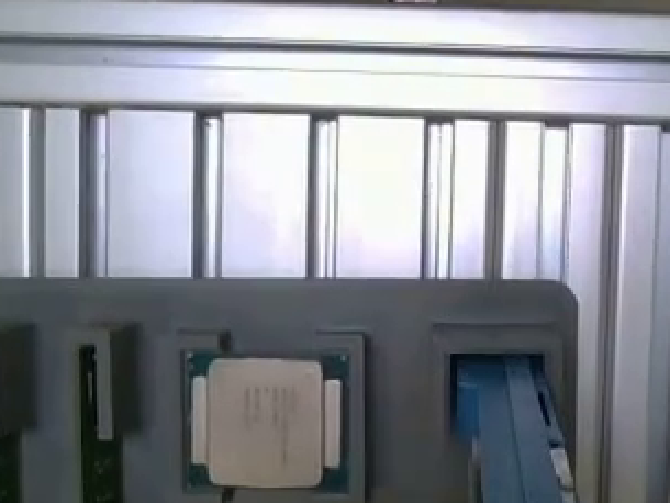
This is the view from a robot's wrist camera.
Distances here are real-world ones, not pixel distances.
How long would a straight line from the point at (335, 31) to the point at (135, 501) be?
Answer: 17.3 cm
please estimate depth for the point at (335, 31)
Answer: 30.0 cm
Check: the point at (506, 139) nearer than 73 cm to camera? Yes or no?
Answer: yes
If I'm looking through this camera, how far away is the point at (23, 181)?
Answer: 31.8 cm
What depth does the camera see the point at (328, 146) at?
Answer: 30.4 cm
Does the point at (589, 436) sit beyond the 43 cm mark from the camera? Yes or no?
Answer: no
